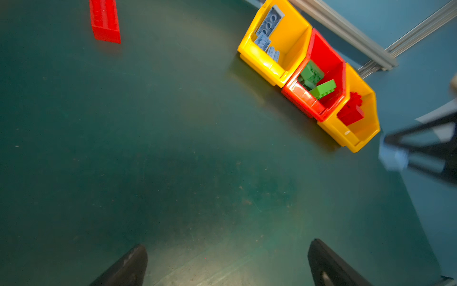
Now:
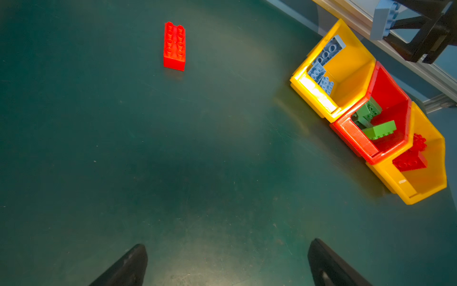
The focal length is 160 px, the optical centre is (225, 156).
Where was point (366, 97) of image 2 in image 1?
[307, 58]
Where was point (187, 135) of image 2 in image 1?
[134, 111]
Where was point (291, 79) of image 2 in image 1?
[239, 49]
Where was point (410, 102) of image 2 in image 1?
[345, 63]
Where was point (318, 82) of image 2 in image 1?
[265, 51]
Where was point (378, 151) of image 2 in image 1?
[324, 108]
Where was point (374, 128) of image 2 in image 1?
[318, 87]
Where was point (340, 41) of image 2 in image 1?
[278, 11]
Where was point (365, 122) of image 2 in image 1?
[310, 84]
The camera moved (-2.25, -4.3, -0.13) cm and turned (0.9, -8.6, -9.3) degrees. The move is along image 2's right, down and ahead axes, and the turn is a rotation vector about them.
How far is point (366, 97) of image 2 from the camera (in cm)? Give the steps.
Same point in image 1: (307, 58)
Lens distortion: small, but non-square pixels can throw off triangulation
Estimated depth: about 29.1 cm
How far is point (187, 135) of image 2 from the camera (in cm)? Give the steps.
Same point in image 1: (134, 111)
Lens distortion: small
Without the rotation = (134, 111) rotated by (-0.9, 8.6, 9.3) degrees = (171, 105)
Shift in y = 105 - 135 = -30 px
Pixels from centre = 105 - 156 = -51 px
Depth = (focal length * move down - pixels from centre * move ahead) / shift = (160 * (-4.3) - (-51) * (-0.13)) / (-30) = (-688 - 6.63) / (-30) = -694.63 / (-30) = 23.2 cm
